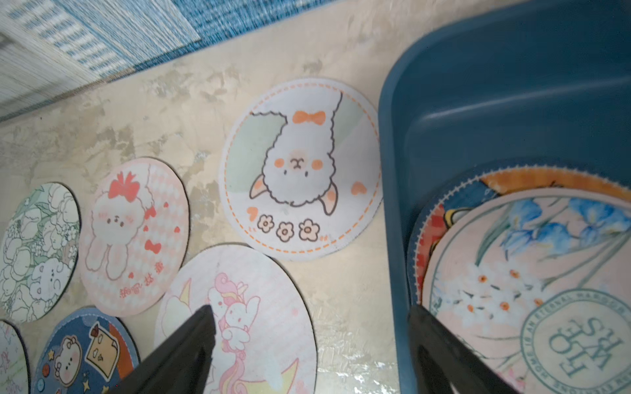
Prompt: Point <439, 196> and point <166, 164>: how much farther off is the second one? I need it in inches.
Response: Approximately 3.7 inches

